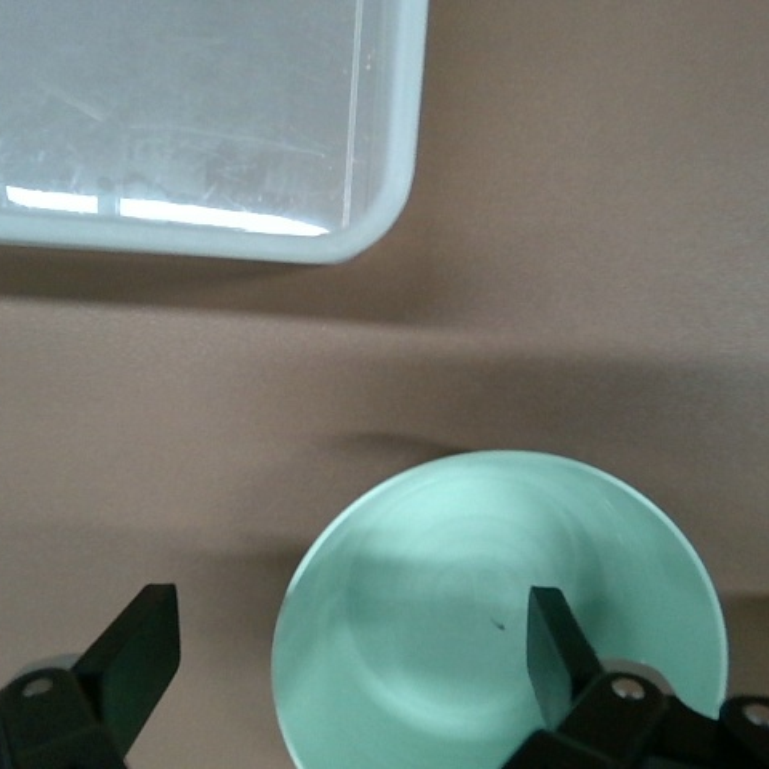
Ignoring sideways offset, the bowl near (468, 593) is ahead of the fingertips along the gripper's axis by 3.9 cm.
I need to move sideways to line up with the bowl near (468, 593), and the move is 3.6 cm to the right.
